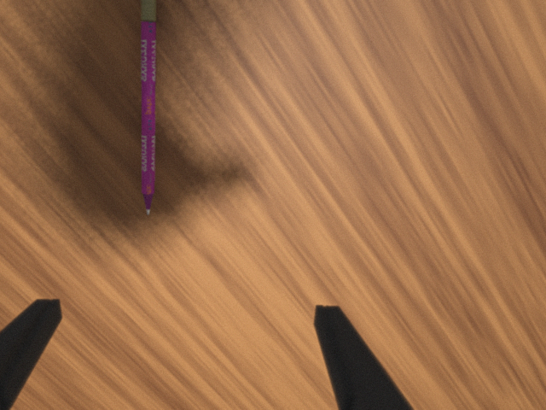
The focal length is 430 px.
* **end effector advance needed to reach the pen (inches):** 5.7
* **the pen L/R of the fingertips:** left
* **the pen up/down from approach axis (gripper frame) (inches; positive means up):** 1.6
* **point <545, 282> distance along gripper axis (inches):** 6.0
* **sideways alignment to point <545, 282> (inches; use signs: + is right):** 9.2
